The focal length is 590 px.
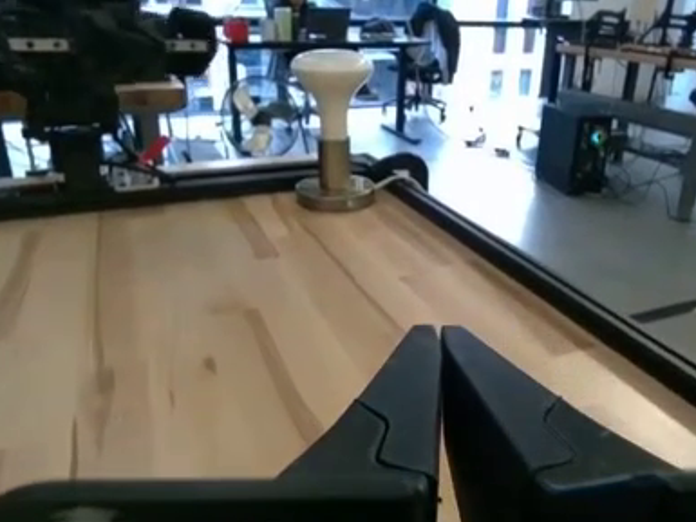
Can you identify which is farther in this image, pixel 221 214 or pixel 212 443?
pixel 221 214

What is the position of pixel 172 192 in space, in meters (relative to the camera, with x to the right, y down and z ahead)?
(-0.213, -0.084, 0.739)

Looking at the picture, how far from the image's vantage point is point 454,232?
632 millimetres

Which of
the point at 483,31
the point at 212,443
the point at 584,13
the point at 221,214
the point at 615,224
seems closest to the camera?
the point at 212,443

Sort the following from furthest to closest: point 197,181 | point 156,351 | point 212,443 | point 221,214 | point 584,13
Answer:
point 584,13 > point 197,181 > point 221,214 > point 156,351 > point 212,443

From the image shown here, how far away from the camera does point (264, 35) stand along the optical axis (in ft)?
13.294

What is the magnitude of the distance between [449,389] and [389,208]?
63.2 cm

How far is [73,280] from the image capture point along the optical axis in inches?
21.33

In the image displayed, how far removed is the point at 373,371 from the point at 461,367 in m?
0.324

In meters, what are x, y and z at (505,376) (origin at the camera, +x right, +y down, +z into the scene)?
(0.022, 0.016, 0.081)

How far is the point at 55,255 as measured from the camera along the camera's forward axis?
1.948 feet

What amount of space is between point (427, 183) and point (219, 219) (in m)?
0.292

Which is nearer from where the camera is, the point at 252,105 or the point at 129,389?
the point at 129,389

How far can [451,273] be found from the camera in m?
0.545

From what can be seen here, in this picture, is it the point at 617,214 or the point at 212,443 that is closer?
the point at 212,443

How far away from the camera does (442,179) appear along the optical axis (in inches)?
149.95

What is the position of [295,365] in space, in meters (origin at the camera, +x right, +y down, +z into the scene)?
(-0.035, 0.072, 0.412)

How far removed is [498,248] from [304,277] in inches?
7.38

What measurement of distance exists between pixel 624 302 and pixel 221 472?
223.7cm

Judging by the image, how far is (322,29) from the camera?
4205 millimetres

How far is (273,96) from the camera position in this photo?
4.182 meters

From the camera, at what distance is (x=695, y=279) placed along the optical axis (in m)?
2.424

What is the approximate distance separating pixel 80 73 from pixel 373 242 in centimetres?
30.8
